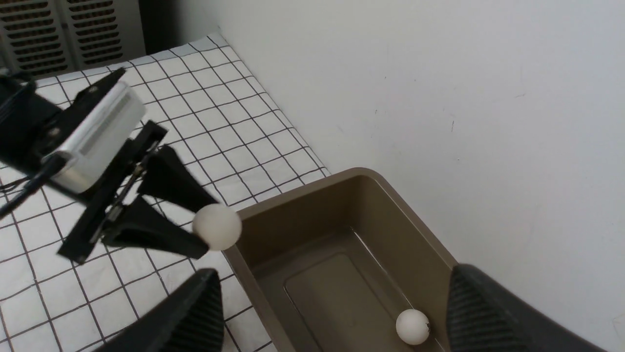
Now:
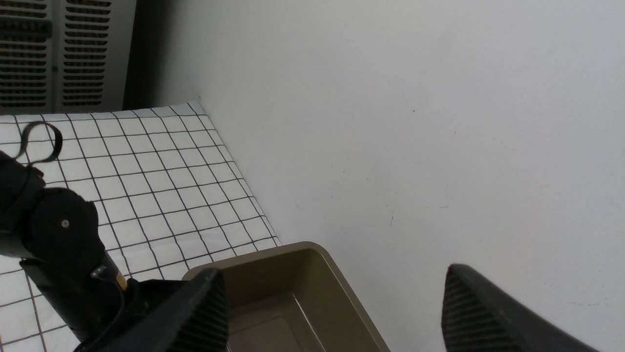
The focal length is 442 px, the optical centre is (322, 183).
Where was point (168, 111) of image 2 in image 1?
[187, 48]
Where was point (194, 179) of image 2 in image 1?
[225, 118]
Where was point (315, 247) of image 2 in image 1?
[367, 172]
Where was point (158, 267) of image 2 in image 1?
[200, 218]
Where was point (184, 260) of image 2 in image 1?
[227, 206]
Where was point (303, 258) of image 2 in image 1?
[355, 187]
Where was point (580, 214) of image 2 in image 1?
out of view
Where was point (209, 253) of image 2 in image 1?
[252, 195]
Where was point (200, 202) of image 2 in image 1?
[236, 142]
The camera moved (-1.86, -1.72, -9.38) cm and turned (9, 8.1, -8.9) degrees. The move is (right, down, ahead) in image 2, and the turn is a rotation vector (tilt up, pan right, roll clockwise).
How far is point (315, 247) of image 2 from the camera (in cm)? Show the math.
Same point in image 1: (367, 172)
Lens distortion: small
Without the rotation = (367, 172) rotated by (-9, -8.1, 8.9) degrees = (300, 244)
Parallax in x = 300 − 315 = -15 px
Pixels from centre = 300 − 322 = -22 px
Depth = (focal length × move right − pixels from centre × move ahead) / parallax = (442 × (-1.86) − (-22) × (-9.38)) / (-15) = (-822.12 − 206.36) / (-15) = -1028.48 / (-15) = 68.6 cm
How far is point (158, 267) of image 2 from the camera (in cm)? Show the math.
Same point in image 1: (200, 218)
Lens distortion: small
Without the rotation = (200, 218) rotated by (-9, -8.1, 8.9) degrees = (116, 267)
Parallax in x = 116 − 158 = -42 px
Pixels from centre = 116 − 322 = -206 px
Depth = (focal length × move right − pixels from centre × move ahead) / parallax = (442 × (-1.86) − (-206) × (-9.38)) / (-42) = (-822.12 − 1932.28) / (-42) = -2754.4 / (-42) = 65.6 cm
